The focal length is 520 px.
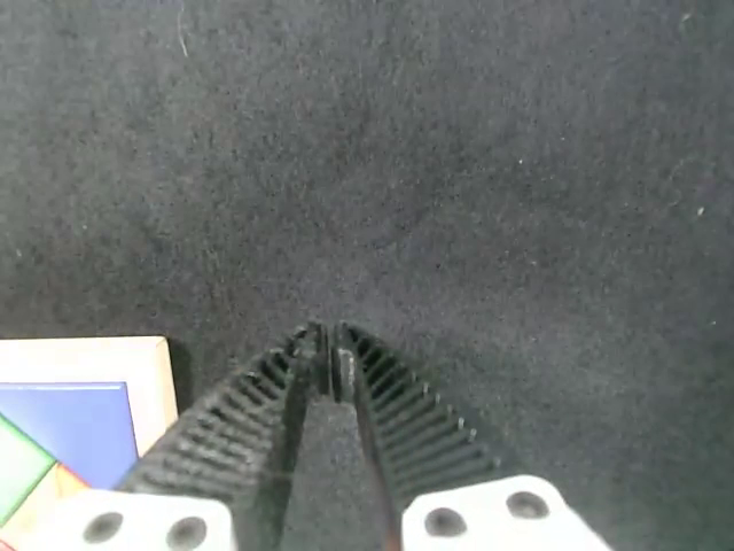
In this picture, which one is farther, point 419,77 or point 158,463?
point 419,77

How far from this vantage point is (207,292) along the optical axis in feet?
0.498

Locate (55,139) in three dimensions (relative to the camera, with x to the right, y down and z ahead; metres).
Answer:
(-0.085, -0.036, 0.146)

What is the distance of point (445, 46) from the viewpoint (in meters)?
0.135

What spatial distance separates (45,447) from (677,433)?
0.611ft

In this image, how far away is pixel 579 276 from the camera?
0.144 metres

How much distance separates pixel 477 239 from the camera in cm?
14.4

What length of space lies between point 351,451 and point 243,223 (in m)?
0.076

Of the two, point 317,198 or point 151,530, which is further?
point 317,198

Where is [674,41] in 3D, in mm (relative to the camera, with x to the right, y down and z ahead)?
(79, -57, 131)

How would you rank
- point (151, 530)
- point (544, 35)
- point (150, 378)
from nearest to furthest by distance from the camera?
point (151, 530) < point (544, 35) < point (150, 378)

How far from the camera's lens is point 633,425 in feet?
0.497

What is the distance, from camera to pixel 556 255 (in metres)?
0.143

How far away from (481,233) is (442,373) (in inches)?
1.67

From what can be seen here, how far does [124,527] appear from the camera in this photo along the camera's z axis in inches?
2.85

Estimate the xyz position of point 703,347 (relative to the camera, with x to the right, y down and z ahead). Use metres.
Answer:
(0.096, 0.022, 0.146)

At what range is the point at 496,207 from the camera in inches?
5.58

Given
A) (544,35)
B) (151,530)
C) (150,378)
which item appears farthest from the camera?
(150,378)

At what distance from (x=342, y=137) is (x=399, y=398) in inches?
2.88

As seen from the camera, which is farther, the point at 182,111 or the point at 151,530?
the point at 182,111

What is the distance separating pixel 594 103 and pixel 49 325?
166mm

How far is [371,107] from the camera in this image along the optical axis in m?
0.139

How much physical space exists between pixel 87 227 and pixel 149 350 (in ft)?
0.129
